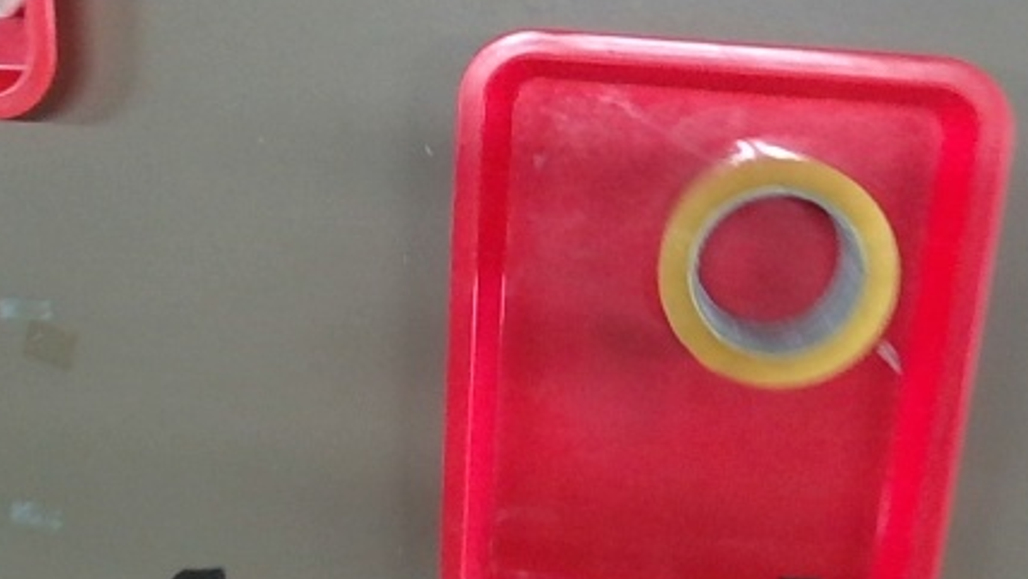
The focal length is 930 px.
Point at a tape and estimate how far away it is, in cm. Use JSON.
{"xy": [796, 351], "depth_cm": 45.6}
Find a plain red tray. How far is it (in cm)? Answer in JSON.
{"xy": [637, 496], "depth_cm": 52.3}
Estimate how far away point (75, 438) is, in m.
0.55
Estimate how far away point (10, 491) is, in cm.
56.5
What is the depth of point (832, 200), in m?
0.43
